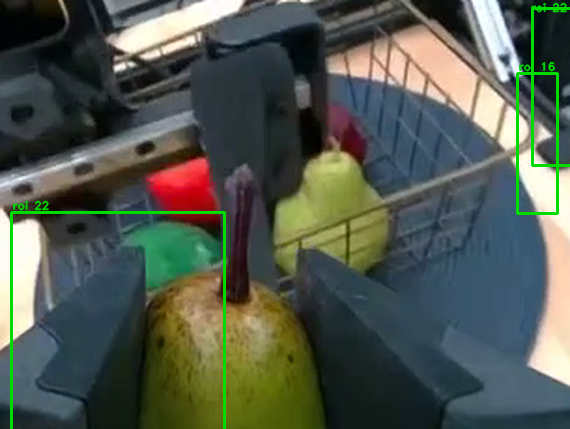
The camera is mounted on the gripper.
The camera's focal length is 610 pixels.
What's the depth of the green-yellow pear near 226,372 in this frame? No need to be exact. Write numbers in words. nine centimetres
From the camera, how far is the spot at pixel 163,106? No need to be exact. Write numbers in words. nineteen centimetres
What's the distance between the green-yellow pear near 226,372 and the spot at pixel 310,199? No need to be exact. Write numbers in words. thirty centimetres
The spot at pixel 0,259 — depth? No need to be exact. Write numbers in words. fifty centimetres
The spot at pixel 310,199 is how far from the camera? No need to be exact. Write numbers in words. thirty-nine centimetres
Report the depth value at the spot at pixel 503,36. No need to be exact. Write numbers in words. fifty-five centimetres
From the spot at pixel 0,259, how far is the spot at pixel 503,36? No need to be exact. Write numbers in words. forty-eight centimetres
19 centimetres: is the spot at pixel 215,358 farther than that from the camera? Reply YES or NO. NO
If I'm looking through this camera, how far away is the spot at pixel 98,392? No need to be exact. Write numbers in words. six centimetres
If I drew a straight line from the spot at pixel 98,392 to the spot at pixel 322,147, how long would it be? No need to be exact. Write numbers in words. sixteen centimetres
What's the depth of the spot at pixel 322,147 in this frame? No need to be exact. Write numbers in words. twenty-one centimetres
